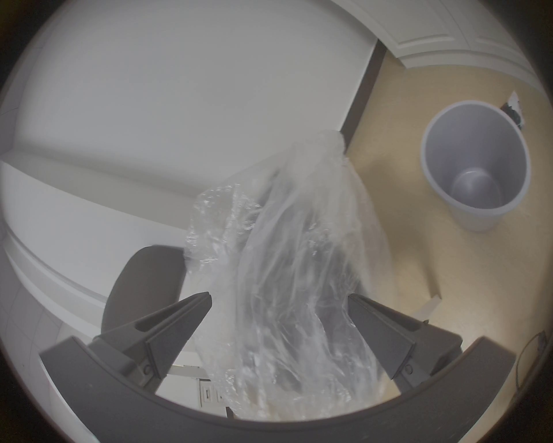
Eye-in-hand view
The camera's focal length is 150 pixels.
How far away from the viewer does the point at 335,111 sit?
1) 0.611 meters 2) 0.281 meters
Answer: 1) 0.611 meters
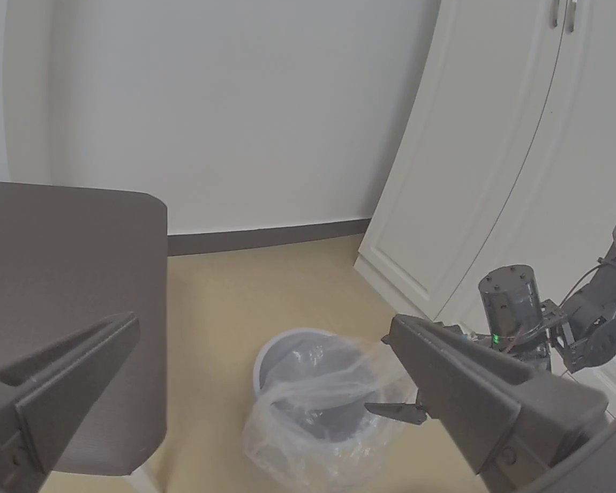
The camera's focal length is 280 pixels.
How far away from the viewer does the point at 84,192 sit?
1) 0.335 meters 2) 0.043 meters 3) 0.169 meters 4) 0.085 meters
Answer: 1) 0.335 meters
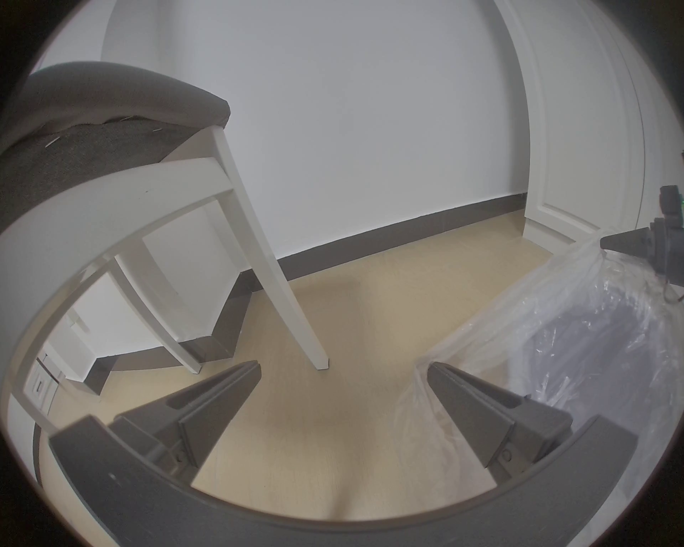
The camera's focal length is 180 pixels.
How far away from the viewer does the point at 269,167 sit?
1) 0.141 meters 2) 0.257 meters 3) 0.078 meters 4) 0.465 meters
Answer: 4) 0.465 meters
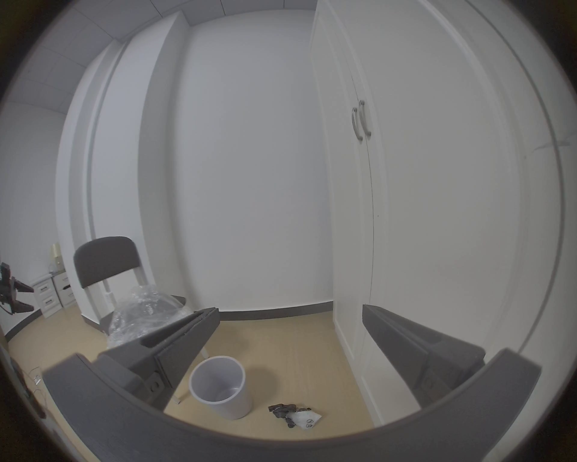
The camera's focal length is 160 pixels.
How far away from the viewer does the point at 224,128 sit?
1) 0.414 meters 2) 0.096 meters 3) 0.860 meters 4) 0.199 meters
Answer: 3) 0.860 meters
